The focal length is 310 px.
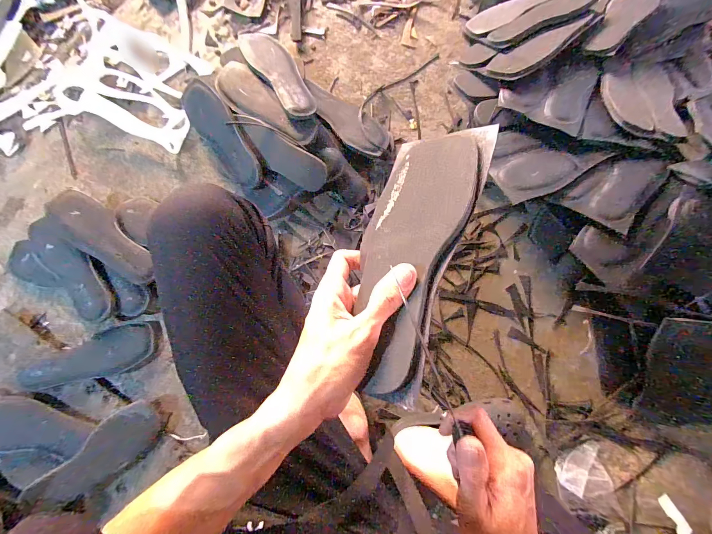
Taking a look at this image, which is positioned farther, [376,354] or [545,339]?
[545,339]

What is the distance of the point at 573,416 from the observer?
24.48 inches

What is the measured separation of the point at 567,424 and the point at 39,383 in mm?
1027

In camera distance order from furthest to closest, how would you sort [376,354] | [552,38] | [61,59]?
[61,59] → [552,38] → [376,354]

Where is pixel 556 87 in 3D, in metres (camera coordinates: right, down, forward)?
(0.395, -0.352, 0.615)

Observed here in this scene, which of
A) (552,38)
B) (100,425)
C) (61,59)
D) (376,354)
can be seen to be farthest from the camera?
(61,59)

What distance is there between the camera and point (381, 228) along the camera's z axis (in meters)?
0.294

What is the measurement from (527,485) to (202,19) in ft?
3.363

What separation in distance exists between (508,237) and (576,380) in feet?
1.042

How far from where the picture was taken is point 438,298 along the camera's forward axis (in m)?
0.654

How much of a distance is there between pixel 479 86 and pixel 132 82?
77.1cm

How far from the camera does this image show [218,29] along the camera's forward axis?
0.728 metres

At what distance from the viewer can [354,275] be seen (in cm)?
29.4

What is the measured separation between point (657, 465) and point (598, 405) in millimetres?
152

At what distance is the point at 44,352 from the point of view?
0.622 m

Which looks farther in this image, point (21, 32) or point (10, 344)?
point (21, 32)

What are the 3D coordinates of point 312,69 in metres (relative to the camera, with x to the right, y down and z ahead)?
(-0.100, -0.456, 0.723)

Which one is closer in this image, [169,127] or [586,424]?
[586,424]

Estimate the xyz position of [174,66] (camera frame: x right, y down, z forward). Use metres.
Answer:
(-0.417, -0.461, 0.720)

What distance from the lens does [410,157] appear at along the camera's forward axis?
0.310m

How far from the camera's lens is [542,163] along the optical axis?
24.51 inches

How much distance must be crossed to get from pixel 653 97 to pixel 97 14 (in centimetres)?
123.6

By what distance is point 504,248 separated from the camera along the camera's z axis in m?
0.677
